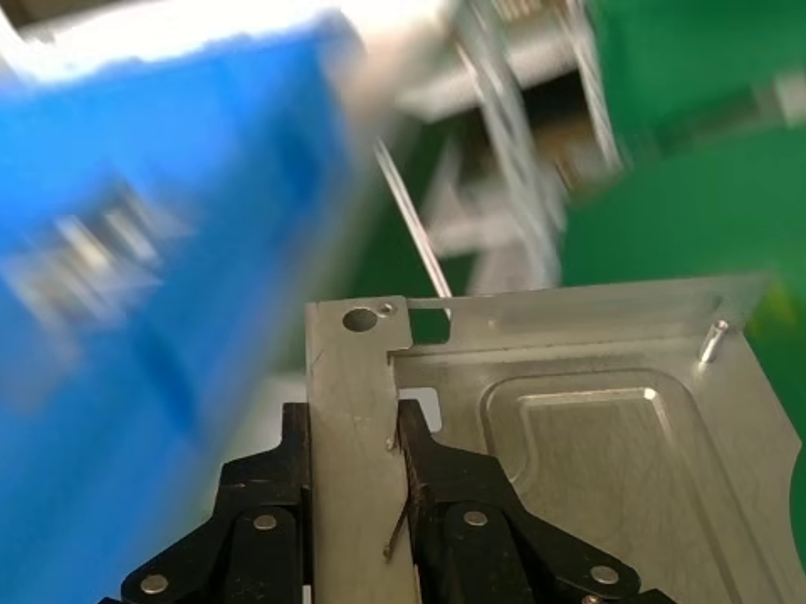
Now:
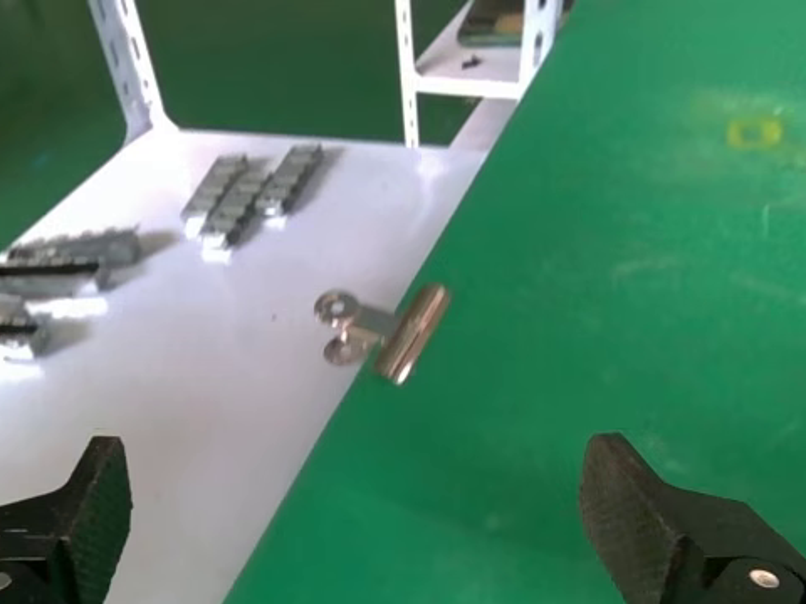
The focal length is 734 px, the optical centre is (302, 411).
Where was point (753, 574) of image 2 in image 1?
on the gripper
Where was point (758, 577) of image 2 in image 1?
on the gripper
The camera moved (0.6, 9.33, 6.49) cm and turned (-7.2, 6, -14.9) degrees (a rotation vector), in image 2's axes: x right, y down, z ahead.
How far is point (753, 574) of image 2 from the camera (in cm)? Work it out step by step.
Match in image 1: it moves with the camera, so can't triangulate
Estimated depth ≈ 10.6 cm
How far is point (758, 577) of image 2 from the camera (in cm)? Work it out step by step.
Match in image 1: it moves with the camera, so can't triangulate
Estimated depth ≈ 10.6 cm
